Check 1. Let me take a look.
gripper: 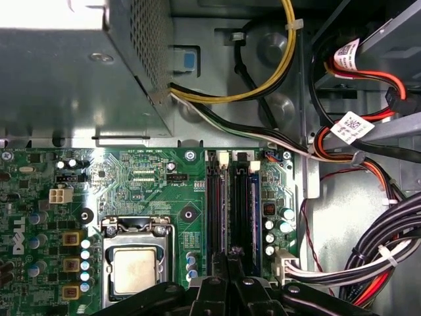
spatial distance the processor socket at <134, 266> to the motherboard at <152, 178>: 63 mm
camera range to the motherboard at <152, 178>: 193 mm
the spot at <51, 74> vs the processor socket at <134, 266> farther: the processor socket at <134, 266>
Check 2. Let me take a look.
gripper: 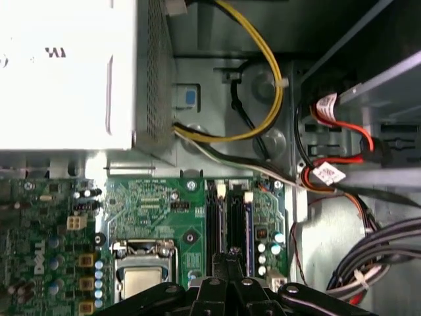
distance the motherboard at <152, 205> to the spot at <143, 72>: 144 mm
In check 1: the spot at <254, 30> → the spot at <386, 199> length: 160 mm
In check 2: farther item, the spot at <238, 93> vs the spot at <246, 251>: the spot at <238, 93>
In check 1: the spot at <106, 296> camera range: 181 mm
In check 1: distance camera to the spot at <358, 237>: 215 mm
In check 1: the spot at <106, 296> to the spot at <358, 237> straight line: 202 mm
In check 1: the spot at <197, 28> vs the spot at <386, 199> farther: the spot at <197, 28>
